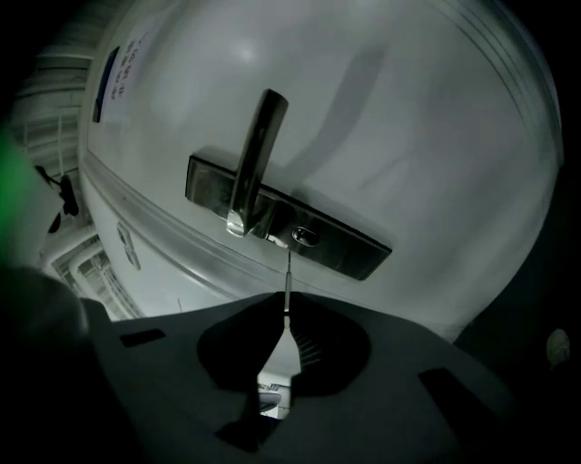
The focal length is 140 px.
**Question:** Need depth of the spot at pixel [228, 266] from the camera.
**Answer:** 23.9 cm

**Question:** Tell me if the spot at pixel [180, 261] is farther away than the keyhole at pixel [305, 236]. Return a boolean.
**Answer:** true

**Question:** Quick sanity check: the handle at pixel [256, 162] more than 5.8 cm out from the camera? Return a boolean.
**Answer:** true

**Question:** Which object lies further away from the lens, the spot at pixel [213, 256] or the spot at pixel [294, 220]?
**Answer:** the spot at pixel [213, 256]

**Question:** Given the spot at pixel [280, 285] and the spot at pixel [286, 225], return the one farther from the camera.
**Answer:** the spot at pixel [280, 285]

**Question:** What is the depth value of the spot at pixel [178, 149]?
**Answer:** 16.4 cm

